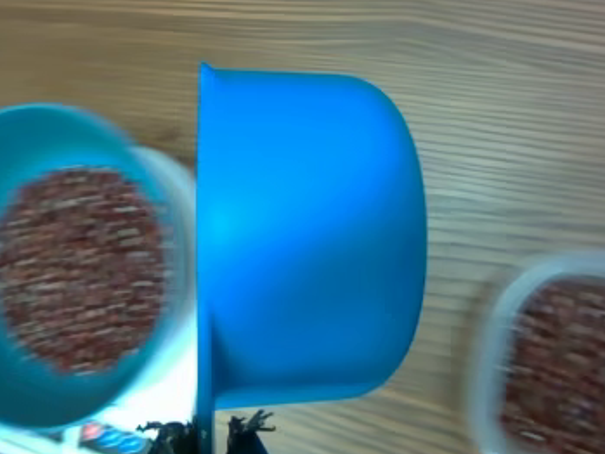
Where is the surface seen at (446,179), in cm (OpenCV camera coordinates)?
(8.2, -2.7, 34.3)

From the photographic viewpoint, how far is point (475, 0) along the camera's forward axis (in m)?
0.349

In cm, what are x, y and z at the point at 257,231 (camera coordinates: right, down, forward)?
(-0.8, 0.1, 9.4)

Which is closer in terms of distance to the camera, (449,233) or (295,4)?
(449,233)

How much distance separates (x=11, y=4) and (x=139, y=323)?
26.7cm

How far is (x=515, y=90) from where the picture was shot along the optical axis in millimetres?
342

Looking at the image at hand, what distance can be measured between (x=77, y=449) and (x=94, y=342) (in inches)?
3.54

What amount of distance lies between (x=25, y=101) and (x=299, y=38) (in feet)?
0.661

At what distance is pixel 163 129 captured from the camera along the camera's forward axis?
370 mm

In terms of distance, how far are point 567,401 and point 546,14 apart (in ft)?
0.697

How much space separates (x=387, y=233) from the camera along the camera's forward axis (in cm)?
10.2

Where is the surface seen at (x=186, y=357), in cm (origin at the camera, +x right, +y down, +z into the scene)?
(-7.1, 8.0, 33.4)

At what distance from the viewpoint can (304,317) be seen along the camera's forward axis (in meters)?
0.096

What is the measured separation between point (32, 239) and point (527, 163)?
29.0cm

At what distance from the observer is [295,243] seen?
0.095m

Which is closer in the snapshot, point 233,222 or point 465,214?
point 233,222

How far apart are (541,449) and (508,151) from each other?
161 mm

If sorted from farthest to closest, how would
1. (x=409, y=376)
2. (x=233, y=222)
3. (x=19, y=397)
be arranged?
1. (x=409, y=376)
2. (x=19, y=397)
3. (x=233, y=222)

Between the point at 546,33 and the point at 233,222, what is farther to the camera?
the point at 546,33

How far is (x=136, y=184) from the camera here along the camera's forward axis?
0.320 m

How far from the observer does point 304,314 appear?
0.096 m

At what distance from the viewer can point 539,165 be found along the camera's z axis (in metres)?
0.337

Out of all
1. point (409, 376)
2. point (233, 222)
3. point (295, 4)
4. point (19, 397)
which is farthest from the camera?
point (295, 4)
